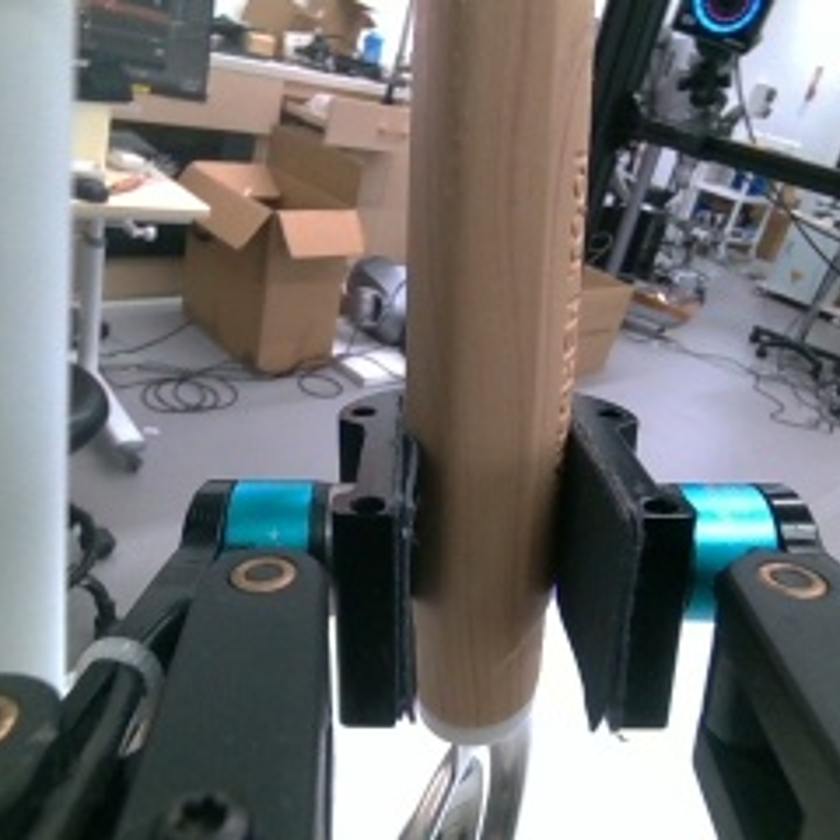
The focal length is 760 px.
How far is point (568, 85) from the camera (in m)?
0.079
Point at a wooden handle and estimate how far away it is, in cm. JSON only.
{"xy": [502, 61], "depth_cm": 7.6}
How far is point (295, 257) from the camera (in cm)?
214.6
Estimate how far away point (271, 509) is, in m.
0.083
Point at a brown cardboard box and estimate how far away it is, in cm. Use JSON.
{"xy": [278, 236], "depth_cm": 217.4}
